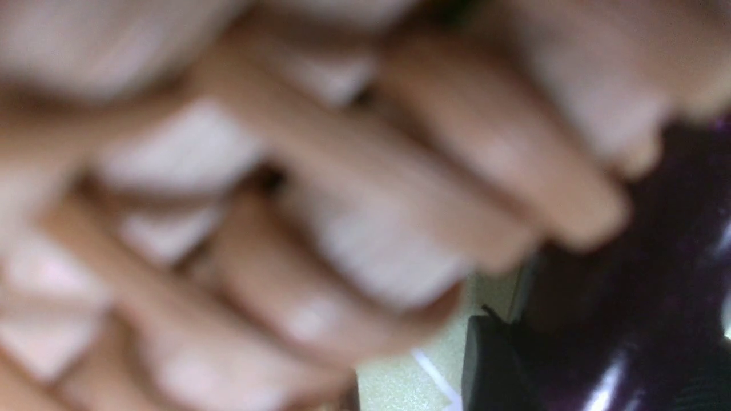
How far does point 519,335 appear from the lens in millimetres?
105

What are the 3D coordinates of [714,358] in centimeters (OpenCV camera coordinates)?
(6.2, 2.6, 9.2)

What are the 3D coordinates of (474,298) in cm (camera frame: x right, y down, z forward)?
(2.7, 2.2, 13.0)

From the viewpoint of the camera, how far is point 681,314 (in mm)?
96

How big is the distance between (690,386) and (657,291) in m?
0.018

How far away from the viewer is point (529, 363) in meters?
0.104

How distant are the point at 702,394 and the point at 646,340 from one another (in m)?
0.012

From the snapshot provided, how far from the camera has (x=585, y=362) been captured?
101 millimetres

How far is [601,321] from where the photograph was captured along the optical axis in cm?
10.0

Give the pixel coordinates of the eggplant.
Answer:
(628,274)

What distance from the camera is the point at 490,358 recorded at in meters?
0.093

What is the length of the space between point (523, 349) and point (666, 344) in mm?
26

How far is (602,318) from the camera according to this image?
3.94 inches

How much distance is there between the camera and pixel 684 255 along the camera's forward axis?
0.094m
